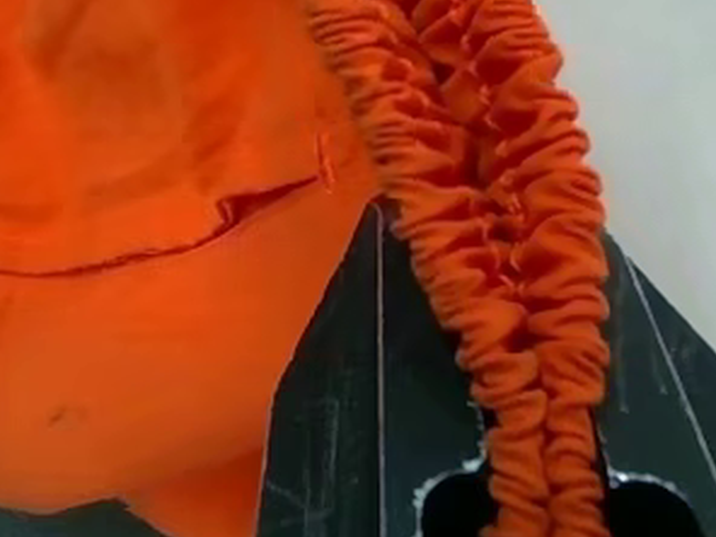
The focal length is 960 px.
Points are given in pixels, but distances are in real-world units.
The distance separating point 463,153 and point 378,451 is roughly two centimetres.
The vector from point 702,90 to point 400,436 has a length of eighteen centimetres.
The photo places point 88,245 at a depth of fifteen centimetres.
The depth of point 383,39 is seven centimetres.
